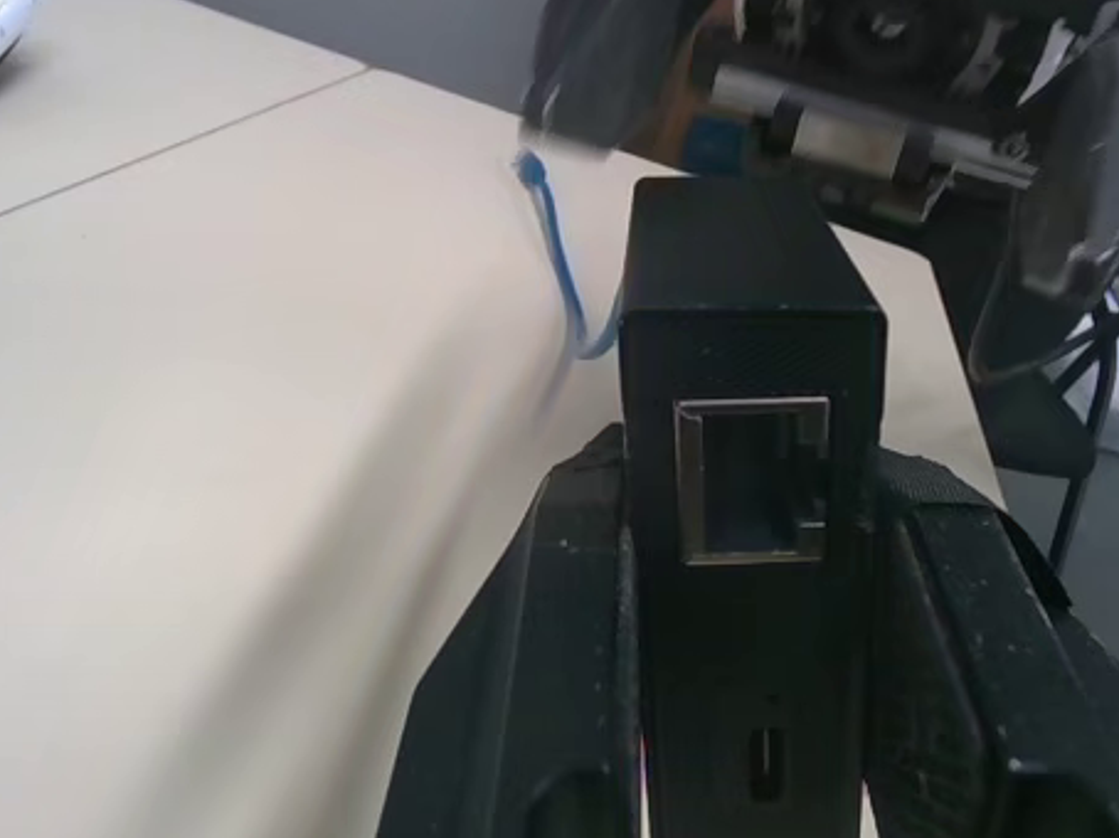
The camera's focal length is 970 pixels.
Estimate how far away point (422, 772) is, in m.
0.06
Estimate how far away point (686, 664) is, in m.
0.08
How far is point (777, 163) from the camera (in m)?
0.17
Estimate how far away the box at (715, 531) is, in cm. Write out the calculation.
Real span ≈ 1.8 cm
Edges: (632, 531), (866, 531)
Apparent span = 866 − 632 = 234 px
Distance from the camera = focal length × real span / apparent span = 970 × 1.8 / 234 = 7.5 cm
